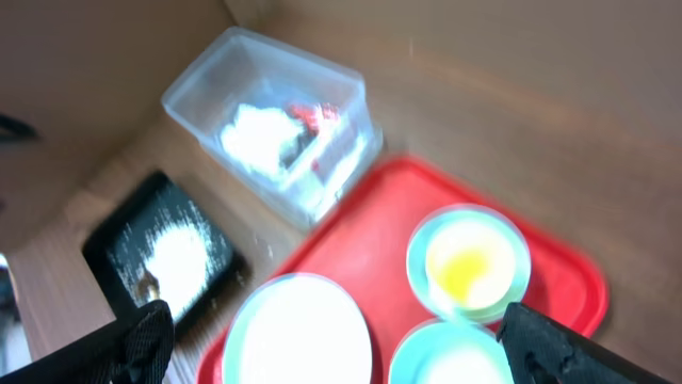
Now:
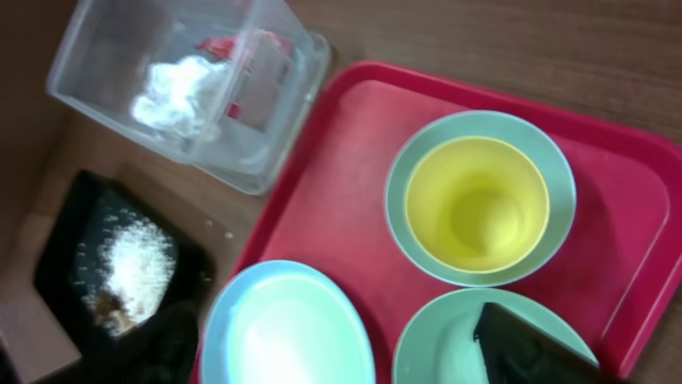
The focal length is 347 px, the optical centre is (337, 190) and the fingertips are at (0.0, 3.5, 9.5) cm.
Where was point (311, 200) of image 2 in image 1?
[346, 241]
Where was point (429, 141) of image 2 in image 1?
[449, 219]
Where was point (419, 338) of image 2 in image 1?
[410, 353]
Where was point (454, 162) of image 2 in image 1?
[462, 236]
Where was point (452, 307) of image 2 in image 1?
[434, 338]
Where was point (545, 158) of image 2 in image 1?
[516, 249]
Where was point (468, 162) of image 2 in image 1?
[470, 238]
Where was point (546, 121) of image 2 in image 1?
[523, 227]
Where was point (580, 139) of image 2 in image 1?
[540, 245]
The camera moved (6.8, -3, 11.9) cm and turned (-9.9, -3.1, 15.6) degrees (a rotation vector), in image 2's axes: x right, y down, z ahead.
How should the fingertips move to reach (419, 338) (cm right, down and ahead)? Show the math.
In image 1: (410, 353)
Lens distortion: small
Without the rotation = (410, 353) rotated by (9.9, 3.1, -15.6) degrees = (457, 261)
Disparity in y = 261 - 338 = -77 px
Pixels from centre = 261 - 190 = 71 px
Depth = (focal length × move down - pixels from centre × move ahead) / disparity = (347 × (-3) - 71 × 11.9) / (-77) = (-1041 - 844.9) / (-77) = -1885.9 / (-77) = 24.5 cm
Right of the camera = (x - centre x) × depth / focal length = (419 - 337) × 24.5 / 347 = 5.8 cm
Down from the camera = (y - centre y) × depth / focal length = (338 - 190) × 24.5 / 347 = 10.4 cm
From the fingertips = (right, down, depth) - fingertips = (5.8, 10.4, 24.5) - (0.0, 3.5, 9.5) = (5.8, 6.9, 15.0) cm
Between the fingers? no
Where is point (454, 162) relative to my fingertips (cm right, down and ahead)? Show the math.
In image 1: (462, 236)
Lens distortion: small
Without the rotation = (462, 236) rotated by (9.9, 3.1, -15.6) degrees = (483, 138)
Disparity in x = 483 - 454 = 29 px
Pixels from centre = 483 - 337 = 146 px
Depth = (focal length × move right - pixels from centre × move ahead) / disparity = (347 × 6.8 - 146 × 11.9) / 29 = (2359.6 - 1737.4) / 29 = 622.2 / 29 = 21.5 cm
Right of the camera = (x - centre x) × depth / focal length = (454 - 337) × 21.5 / 347 = 7.2 cm
Down from the camera = (y - centre y) × depth / focal length = (162 - 190) × 21.5 / 347 = -1.7 cm
From the fingertips = (right, down, depth) - fingertips = (7.2, -1.7, 21.5) - (0.0, 3.5, 9.5) = (7.2, -5.2, 12.0) cm
Between the fingers? no
